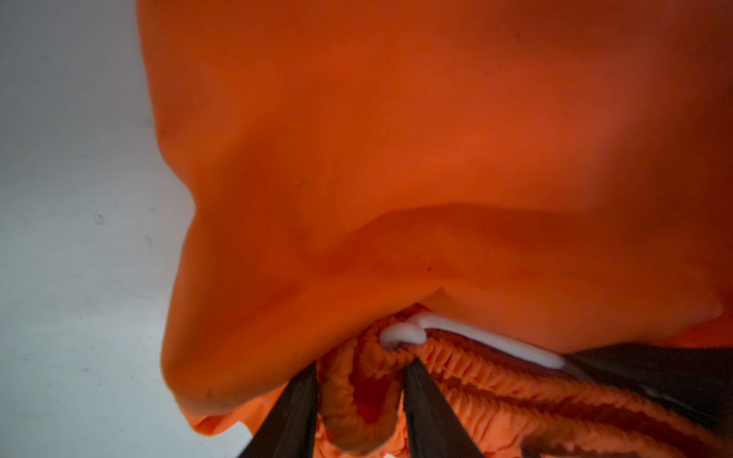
Input: What's the sideways correction so the jaws line up with the white drawstring seen at [408, 331]?
Output: 1.6 centimeters right
Input: Based on the wrist camera, what up or down move of the end effector aligns it with the white drawstring seen at [408, 331]?
Output: 1.8 centimeters up
Input: Depth reading at the white drawstring seen at [408, 331]?
Options: 8.8 centimeters | 12.5 centimeters
Output: 8.8 centimeters
